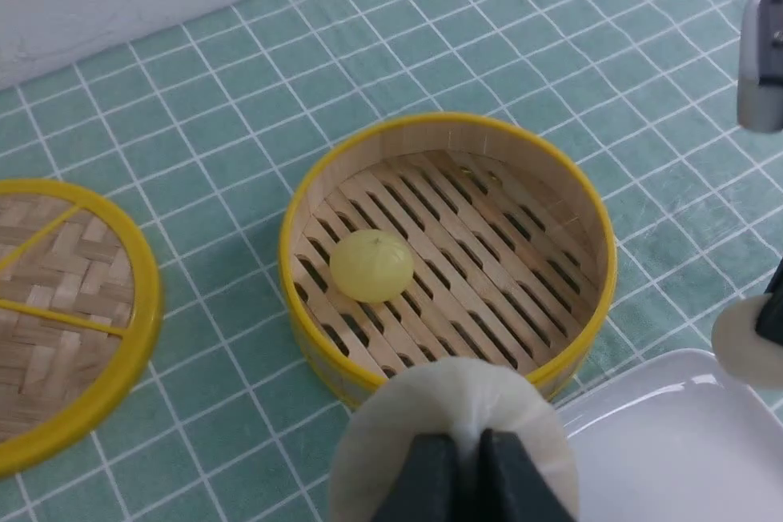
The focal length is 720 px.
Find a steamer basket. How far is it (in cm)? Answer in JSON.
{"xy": [444, 127], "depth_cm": 53.7}
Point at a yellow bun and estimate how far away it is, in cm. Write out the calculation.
Position in the image: (371, 265)
Opposite edges: (328, 266), (414, 266)
Apparent size = 414 − 328 = 86 px
Actual size ≈ 5.7 cm
Depth = focal length × actual size / apparent size = 720 × 5.7 / 86 = 47.7 cm
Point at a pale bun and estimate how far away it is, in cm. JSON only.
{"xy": [429, 409], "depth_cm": 11.9}
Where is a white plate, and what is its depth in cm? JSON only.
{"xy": [684, 463], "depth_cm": 47.6}
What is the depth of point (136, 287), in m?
0.509
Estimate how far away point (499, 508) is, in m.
0.091
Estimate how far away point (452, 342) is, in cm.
48.8
